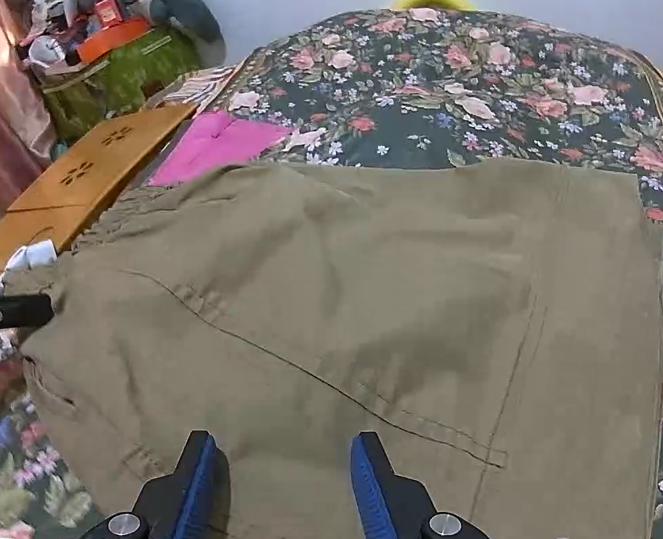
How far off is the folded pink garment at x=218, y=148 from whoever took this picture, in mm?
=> 530 mm
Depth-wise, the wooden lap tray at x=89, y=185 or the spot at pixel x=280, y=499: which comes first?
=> the spot at pixel x=280, y=499
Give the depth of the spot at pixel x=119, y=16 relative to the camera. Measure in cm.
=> 123.6 cm
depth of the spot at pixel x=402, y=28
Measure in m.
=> 0.650 m
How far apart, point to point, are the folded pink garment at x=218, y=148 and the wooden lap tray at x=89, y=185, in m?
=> 0.301 m
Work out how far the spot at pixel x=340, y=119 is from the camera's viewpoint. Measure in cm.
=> 37.5 cm
